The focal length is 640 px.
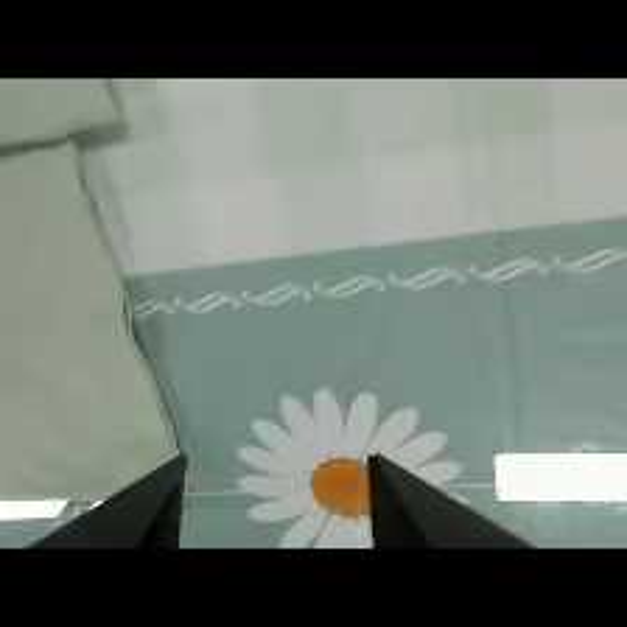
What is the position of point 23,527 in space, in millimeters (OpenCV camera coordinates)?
(-160, 115, 414)

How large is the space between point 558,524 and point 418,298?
14.1 centimetres

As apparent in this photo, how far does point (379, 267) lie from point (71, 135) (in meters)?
0.157

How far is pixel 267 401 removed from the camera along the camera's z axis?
0.336 meters

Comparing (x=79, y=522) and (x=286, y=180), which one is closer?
(x=79, y=522)

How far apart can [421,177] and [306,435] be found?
142 millimetres

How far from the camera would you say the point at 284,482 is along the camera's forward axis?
0.354m

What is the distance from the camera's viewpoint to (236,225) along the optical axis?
0.997ft

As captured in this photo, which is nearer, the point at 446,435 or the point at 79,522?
the point at 79,522

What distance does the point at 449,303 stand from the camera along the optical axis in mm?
298

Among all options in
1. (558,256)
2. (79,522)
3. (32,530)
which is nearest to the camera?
(79,522)

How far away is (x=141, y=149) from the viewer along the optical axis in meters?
0.298

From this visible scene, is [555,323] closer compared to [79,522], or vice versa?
[79,522]

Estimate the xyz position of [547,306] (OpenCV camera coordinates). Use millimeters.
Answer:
(124, -19, 290)

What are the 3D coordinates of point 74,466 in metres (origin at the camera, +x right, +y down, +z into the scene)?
(-0.118, 0.070, 0.382)

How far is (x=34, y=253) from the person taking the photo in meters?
0.330

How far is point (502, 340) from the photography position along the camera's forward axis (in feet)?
0.982

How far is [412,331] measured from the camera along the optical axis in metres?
0.306

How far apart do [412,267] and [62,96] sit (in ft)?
0.586

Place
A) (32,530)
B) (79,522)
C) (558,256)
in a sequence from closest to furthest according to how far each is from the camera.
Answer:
(79,522)
(558,256)
(32,530)

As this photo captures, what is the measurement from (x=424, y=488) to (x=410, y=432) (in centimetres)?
16.2

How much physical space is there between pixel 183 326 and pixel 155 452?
81 mm

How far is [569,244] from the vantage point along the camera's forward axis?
27.9 centimetres
